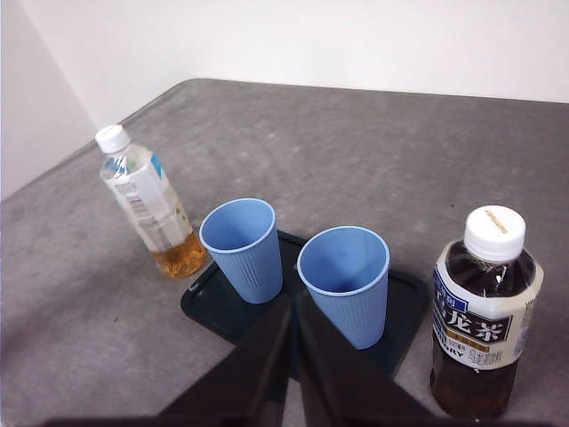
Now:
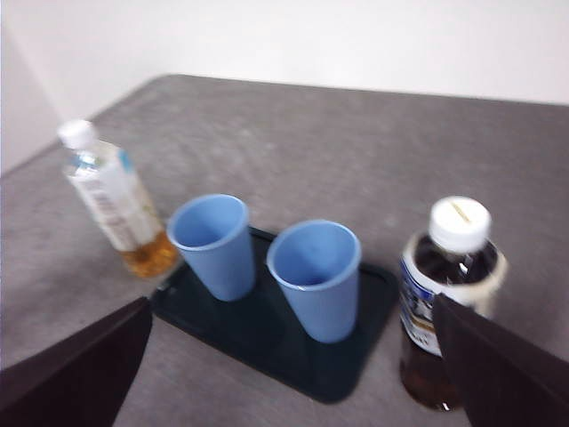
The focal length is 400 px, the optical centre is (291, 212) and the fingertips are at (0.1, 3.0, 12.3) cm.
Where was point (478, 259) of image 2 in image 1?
[514, 270]
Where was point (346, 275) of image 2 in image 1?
[376, 282]
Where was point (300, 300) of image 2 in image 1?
[330, 306]
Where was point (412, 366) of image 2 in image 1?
[442, 376]
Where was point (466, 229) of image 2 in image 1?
[502, 238]
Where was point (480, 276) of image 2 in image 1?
[517, 287]
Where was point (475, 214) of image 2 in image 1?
[511, 223]
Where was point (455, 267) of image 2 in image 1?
[491, 277]
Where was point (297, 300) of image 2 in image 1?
[326, 305]
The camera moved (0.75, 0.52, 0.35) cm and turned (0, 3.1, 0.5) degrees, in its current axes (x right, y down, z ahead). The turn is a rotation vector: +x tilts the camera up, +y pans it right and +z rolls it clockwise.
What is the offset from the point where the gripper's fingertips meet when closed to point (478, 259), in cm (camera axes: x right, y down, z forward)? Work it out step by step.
In image 1: (514, 270)
Lens distortion: small
With the camera's turn undone = (514, 270) rotated by (0, -3.1, -0.5) degrees = (487, 267)
Shift in x = 487 - 478 = 9 px, too small to triangulate
Depth by eye: about 24.7 cm
Right of the camera = (x - centre x) * depth / focal length = (478 - 291) * 24.7 / 400 = 11.5 cm
Down from the camera = (y - centre y) * depth / focal length = (259 - 212) * 24.7 / 400 = 2.9 cm
From the fingertips = (right, down, depth) - fingertips = (11.5, 2.9, 24.7) - (0.1, 3.0, 12.3) = (11.4, -0.1, 12.4) cm
Is that point where the fingertips would close? no
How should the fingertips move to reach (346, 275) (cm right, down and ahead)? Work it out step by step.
In image 1: (376, 282)
Lens distortion: small
With the camera's turn undone = (376, 282) rotated by (0, -3.1, -0.5) degrees = (354, 281)
Shift in x = 354 - 346 = 8 px, too small to triangulate
Depth by eye: about 33.3 cm
Right of the camera = (x - centre x) * depth / focal length = (346 - 291) * 33.3 / 400 = 4.6 cm
Down from the camera = (y - centre y) * depth / focal length = (275 - 212) * 33.3 / 400 = 5.2 cm
From the fingertips = (right, down, depth) - fingertips = (4.6, 5.2, 33.3) - (0.1, 3.0, 12.3) = (4.5, 2.2, 21.0) cm
Is that point where the fingertips would close? no
